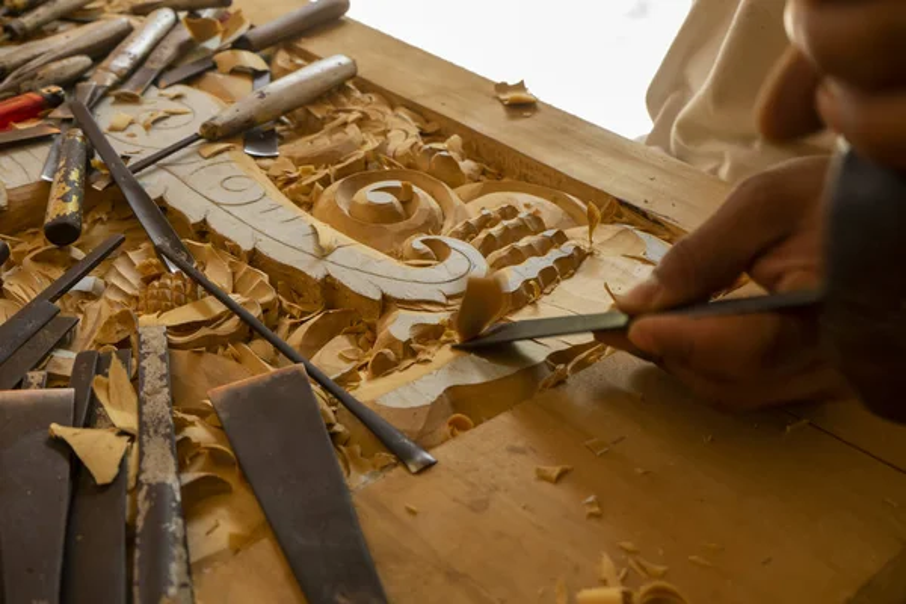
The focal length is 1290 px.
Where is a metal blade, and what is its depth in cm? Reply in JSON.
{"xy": [624, 320], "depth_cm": 50.0}
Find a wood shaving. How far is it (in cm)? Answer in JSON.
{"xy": [118, 397], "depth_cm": 51.7}
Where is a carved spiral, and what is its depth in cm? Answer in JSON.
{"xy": [388, 207], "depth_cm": 64.3}
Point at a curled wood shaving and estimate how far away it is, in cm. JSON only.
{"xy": [94, 449], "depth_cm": 48.3}
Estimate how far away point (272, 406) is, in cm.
50.1
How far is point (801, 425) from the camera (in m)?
0.51
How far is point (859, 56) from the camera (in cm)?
36.0
